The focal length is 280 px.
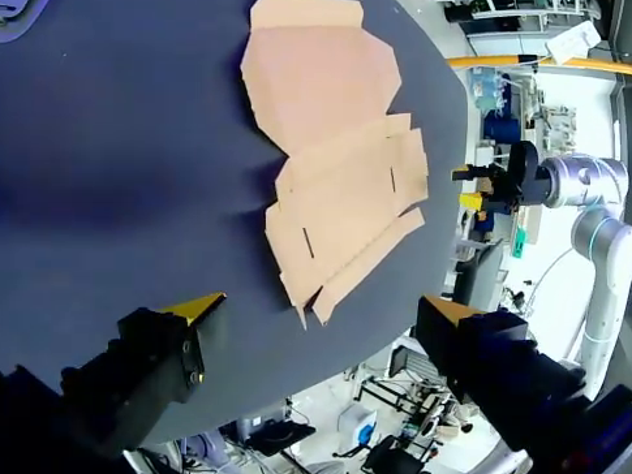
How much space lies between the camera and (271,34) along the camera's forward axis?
0.219 meters

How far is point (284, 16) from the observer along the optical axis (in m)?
0.220

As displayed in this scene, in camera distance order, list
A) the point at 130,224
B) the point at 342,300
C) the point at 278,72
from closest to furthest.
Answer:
the point at 130,224
the point at 278,72
the point at 342,300

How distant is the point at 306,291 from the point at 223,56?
0.279 meters

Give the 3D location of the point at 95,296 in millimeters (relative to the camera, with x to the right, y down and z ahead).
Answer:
(-181, 57, 171)

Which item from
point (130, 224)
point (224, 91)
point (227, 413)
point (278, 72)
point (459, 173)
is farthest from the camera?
point (459, 173)

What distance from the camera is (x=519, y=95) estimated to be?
3.041 m

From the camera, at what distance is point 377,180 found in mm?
394

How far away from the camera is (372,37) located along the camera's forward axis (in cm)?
32.0

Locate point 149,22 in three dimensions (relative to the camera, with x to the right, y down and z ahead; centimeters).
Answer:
(-14.0, -16.7, 14.1)

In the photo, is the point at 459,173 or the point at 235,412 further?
the point at 459,173

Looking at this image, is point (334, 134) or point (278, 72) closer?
point (278, 72)

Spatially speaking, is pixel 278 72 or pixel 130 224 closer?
pixel 130 224

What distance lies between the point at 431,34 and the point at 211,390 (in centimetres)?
294.1

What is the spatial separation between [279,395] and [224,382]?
0.109 m

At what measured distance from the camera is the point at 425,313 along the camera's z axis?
0.105 m

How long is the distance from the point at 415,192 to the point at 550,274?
4354 mm

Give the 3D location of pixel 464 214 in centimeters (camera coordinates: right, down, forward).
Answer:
(133.2, -17.2, 221.6)

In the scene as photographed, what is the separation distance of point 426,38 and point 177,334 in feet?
2.111

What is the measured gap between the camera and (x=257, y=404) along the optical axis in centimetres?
33.0

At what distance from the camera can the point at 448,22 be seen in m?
2.182

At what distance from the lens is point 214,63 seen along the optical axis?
0.637 feet

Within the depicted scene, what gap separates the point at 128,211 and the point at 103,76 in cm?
11.0
